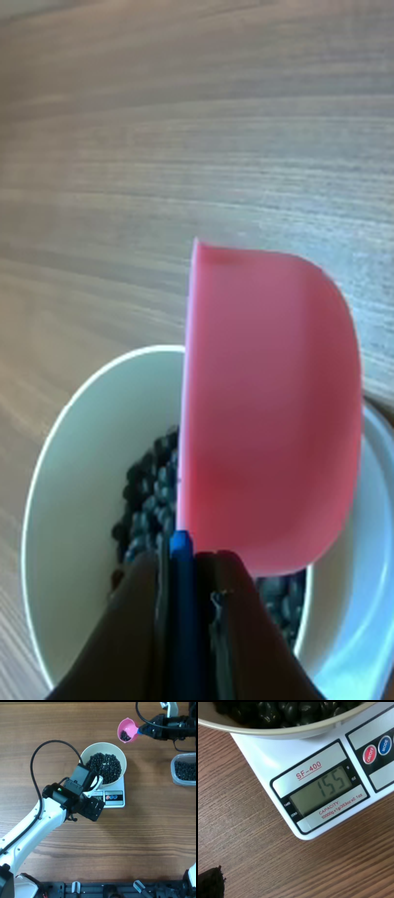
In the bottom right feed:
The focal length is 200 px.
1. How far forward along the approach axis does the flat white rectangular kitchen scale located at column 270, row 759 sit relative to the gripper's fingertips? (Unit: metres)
0.089 m.
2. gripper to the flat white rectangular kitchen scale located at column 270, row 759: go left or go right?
Left.
